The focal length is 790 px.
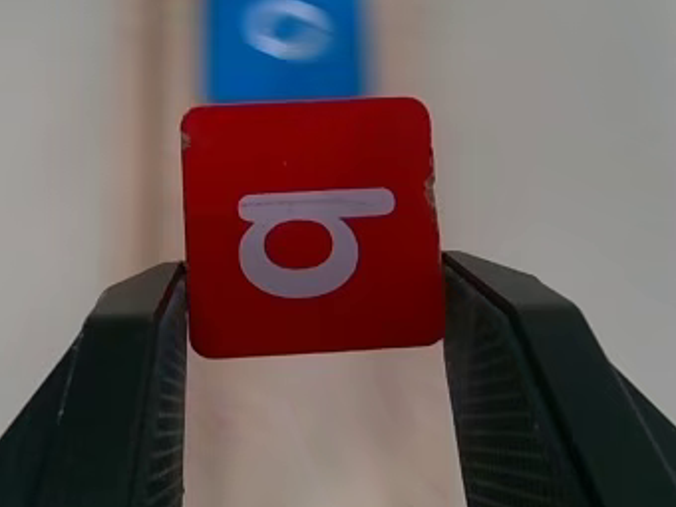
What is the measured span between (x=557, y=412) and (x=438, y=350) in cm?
8.5

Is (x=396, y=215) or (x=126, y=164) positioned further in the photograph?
(x=126, y=164)

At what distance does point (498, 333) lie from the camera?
0.08 meters

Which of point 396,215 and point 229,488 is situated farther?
point 229,488

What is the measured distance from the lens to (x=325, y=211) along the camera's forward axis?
9.9 cm

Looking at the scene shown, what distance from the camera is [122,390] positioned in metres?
0.07

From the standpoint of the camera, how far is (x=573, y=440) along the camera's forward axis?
66 mm

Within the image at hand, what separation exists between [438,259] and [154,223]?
7.6 centimetres

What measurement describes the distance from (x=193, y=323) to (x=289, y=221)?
0.057 ft

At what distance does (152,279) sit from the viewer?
9.2cm

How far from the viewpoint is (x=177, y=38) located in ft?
0.54

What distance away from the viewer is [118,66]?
16.5 cm

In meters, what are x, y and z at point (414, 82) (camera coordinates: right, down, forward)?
(0.015, -0.035, 0.163)

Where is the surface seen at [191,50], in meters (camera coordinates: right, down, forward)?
(-0.031, -0.043, 0.165)

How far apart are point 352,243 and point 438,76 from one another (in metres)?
0.08

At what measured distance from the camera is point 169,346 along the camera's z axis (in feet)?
0.27

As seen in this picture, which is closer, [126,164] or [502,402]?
[502,402]

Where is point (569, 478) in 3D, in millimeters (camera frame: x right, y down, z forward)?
(18, 18, 64)

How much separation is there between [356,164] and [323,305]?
0.060 ft

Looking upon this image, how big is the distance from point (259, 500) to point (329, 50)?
87 mm

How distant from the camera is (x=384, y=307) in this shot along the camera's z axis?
9.9cm
